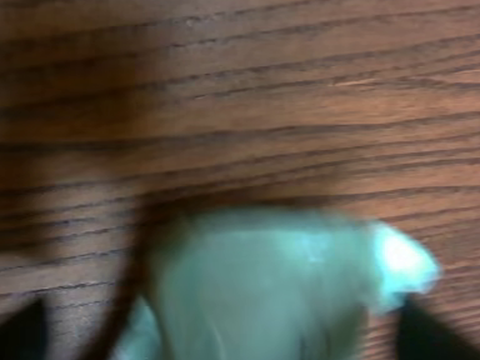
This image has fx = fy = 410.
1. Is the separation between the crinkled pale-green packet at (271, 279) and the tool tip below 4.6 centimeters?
yes
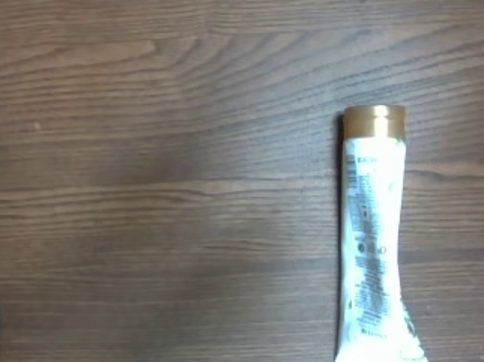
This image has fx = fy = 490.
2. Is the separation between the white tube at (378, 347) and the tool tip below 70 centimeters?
yes
